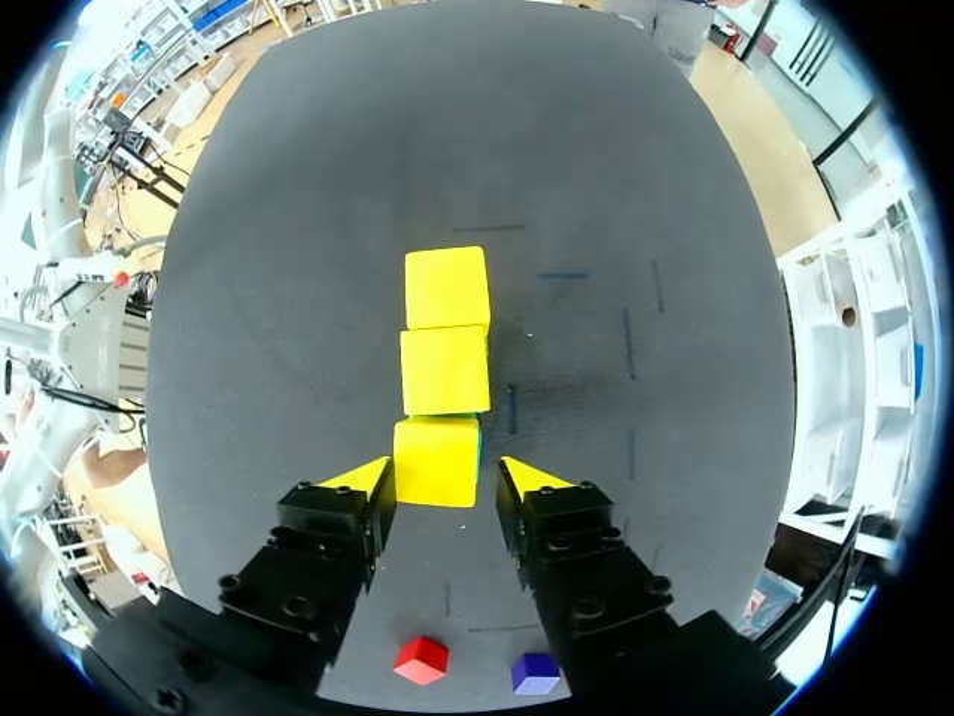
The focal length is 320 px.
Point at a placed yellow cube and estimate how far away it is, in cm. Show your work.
Pixel: (444, 279)
Opposite edges: (406, 290), (488, 290)
Span in pixels = 488 − 406 = 82 px
Actual span ≈ 3.0 cm
Distance from the camera = focal length × actual span / span in pixels = 320 × 3.0 / 82 = 11.7 cm
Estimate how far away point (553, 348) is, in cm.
19.3
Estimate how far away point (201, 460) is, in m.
0.202
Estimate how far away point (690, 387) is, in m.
0.181
